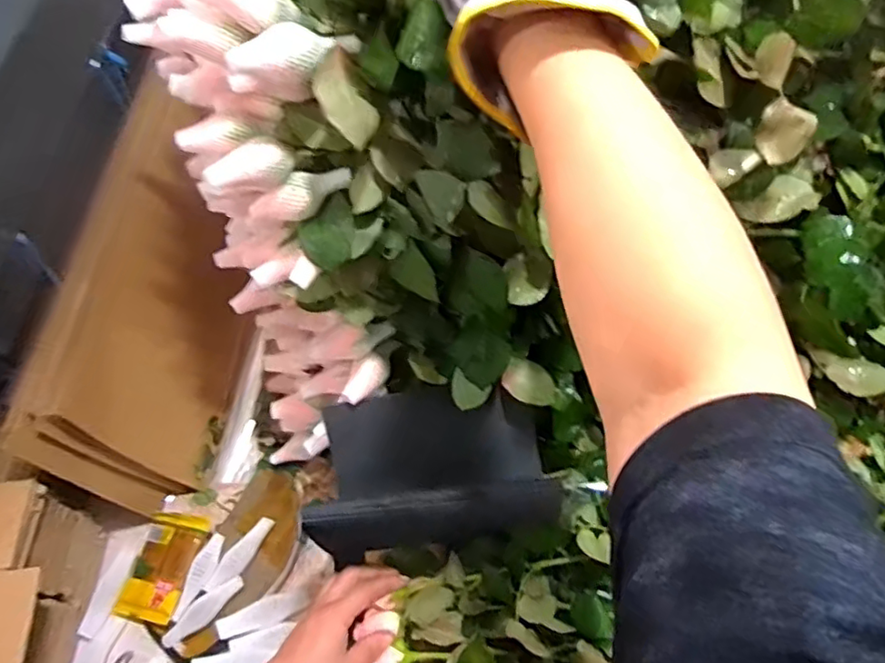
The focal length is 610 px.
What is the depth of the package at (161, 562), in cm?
65.0
